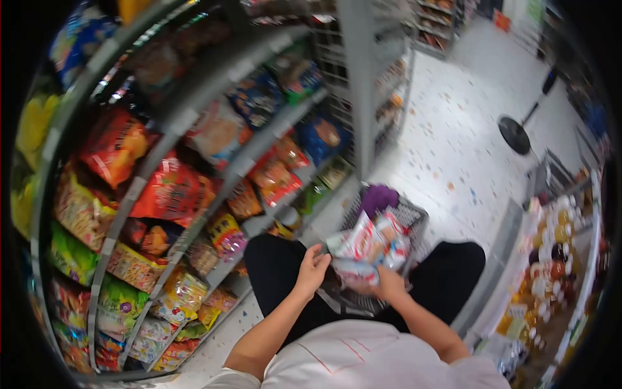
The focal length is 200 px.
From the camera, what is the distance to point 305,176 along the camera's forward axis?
0.711 m

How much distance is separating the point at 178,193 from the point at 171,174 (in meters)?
0.043

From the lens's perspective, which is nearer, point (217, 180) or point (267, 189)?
point (217, 180)

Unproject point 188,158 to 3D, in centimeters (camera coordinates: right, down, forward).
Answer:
(-34.0, -9.7, 45.4)

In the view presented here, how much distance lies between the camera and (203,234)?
0.610 metres

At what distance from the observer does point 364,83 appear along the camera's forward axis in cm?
46.0

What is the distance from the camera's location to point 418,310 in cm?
35.8

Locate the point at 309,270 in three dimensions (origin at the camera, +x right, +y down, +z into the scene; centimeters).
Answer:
(-1.1, 16.9, 42.4)

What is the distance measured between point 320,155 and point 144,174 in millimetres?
546

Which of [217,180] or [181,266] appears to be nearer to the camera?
[217,180]

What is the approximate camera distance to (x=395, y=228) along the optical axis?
0.703 m

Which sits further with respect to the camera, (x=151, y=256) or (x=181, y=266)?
(x=181, y=266)

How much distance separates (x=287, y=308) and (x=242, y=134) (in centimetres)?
43.6

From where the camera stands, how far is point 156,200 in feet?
1.011

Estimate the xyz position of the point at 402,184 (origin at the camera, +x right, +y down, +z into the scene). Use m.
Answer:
(0.460, -0.052, 0.982)

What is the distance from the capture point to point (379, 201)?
766mm

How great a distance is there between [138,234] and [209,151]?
27.9 centimetres

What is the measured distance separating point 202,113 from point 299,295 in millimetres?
468

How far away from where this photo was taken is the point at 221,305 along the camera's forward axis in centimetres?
73.1

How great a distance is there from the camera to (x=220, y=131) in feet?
1.440

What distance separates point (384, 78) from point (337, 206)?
26.51 inches
